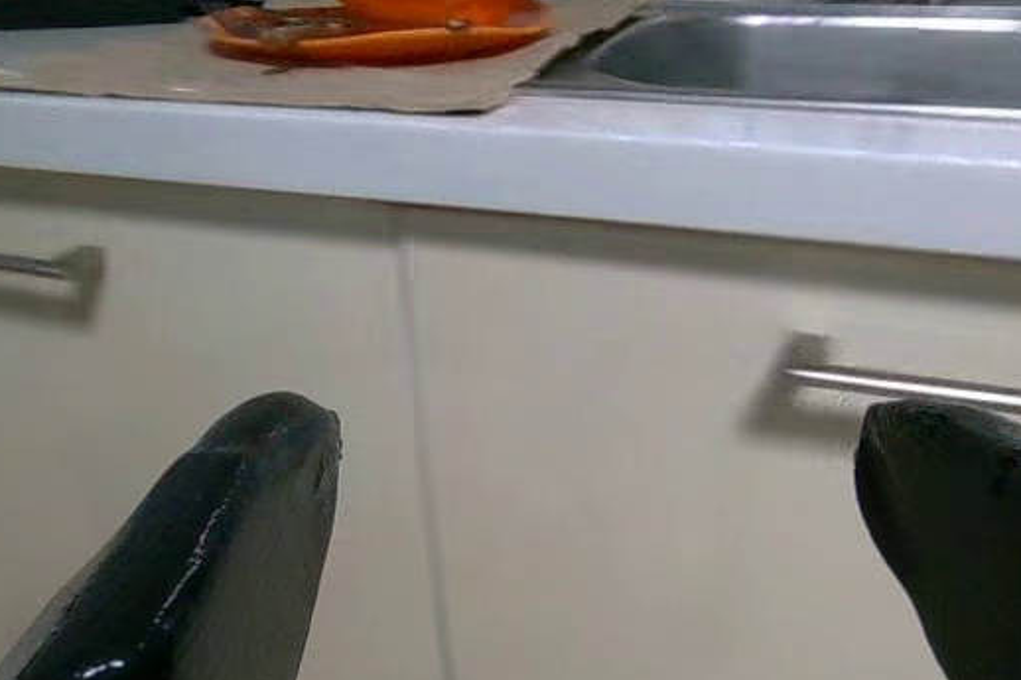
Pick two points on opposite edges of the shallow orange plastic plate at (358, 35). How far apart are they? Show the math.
Actual span ≈ 21.5 cm
Edge pixels: (212, 40), (551, 29)
Apparent span = √((551 − 212)² + (40 − 29)²) = 339 px
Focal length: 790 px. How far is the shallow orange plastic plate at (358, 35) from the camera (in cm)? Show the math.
Depth = focal length × actual span / apparent span = 790 × 21.5 / 339 = 50.1 cm
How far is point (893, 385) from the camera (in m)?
0.33
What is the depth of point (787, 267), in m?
0.32
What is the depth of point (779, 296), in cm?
33.1
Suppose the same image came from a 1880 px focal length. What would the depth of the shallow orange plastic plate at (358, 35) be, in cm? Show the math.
Depth = focal length × actual span / apparent span = 1880 × 21.5 / 339 = 119.2 cm
